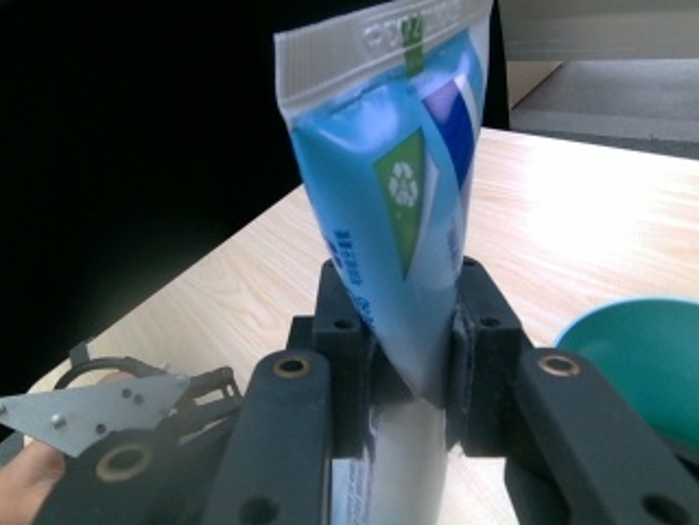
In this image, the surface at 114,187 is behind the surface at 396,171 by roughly 108.7 centimetres.
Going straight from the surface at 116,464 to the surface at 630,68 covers 223.6 centimetres.
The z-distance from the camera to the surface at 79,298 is 122.7 centimetres.
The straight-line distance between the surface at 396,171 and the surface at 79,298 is 136.0 centimetres.
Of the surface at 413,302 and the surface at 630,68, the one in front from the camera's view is the surface at 413,302.
